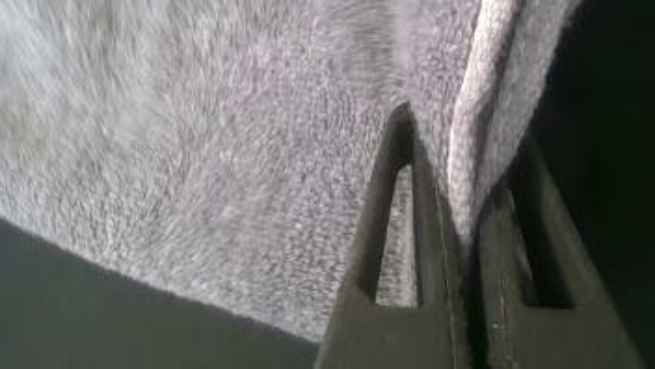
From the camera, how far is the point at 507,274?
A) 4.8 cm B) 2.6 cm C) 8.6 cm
C) 8.6 cm

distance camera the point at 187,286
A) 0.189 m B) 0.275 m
A) 0.189 m

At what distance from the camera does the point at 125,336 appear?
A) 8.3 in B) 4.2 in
A) 8.3 in

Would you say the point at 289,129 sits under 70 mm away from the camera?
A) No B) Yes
A) No

